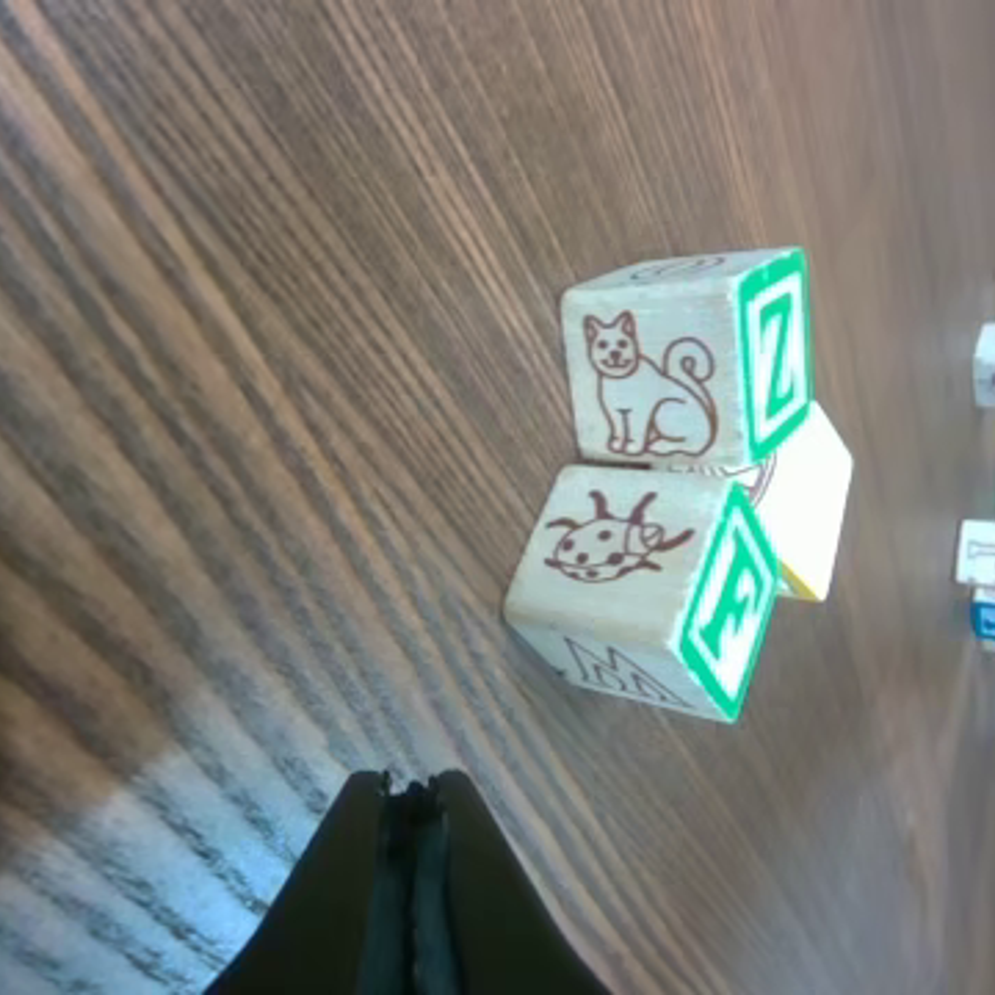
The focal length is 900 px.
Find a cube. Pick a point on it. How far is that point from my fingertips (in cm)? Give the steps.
Where the fingertips would meet: pixel (409, 817), depth ~ 9.5 cm
Cube: pixel (648, 576), depth ~ 13.2 cm
Forward = object depth - fingertip depth = 13.2 - 9.5 = 3.7 cm
Right of the fingertips ~ 3.5 cm
Down from the fingertips ~ -2.3 cm
Total distance = sqrt(forward**2 + right**2 + down**2) = sqrt(3.7**2 + 3.5**2 + (-2.3)**2) = 5.6 cm
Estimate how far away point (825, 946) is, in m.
0.308
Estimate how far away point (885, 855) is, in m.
0.365
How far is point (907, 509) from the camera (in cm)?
34.2
